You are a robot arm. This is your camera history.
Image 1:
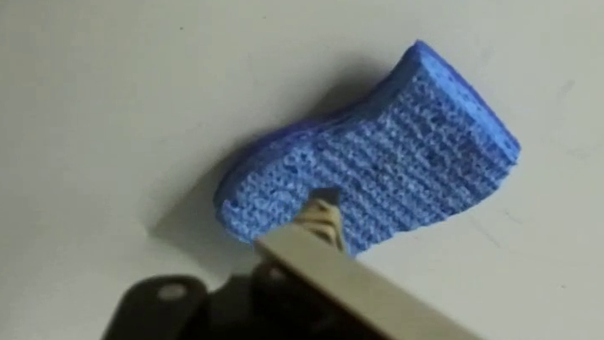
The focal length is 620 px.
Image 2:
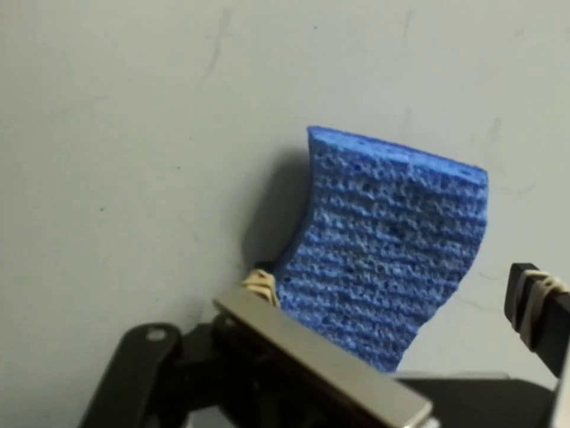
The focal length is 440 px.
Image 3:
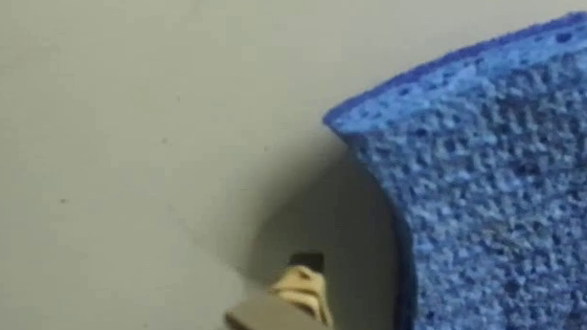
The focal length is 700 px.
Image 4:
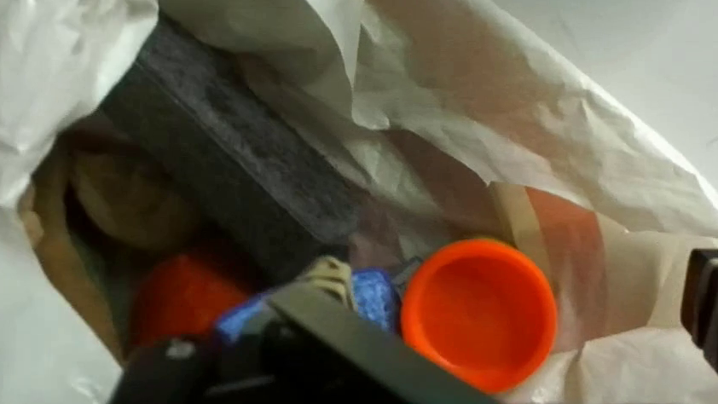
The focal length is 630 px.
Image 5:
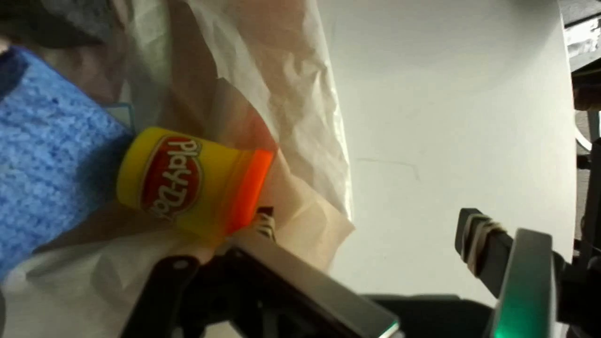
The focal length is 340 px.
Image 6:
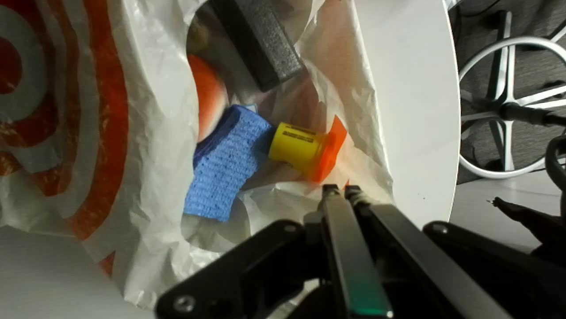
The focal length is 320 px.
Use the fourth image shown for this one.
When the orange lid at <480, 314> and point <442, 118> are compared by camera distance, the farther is point <442, 118>.
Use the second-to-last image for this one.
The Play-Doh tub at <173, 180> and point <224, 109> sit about 46 mm from each other.
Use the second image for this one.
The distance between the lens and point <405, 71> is 156 mm.
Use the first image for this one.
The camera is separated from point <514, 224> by 280 mm.
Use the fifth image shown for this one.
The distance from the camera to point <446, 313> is 82 mm.
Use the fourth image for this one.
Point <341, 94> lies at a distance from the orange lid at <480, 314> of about 105 mm.
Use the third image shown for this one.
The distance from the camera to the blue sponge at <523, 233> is 151 mm.
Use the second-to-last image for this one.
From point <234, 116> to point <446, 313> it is 120 mm.
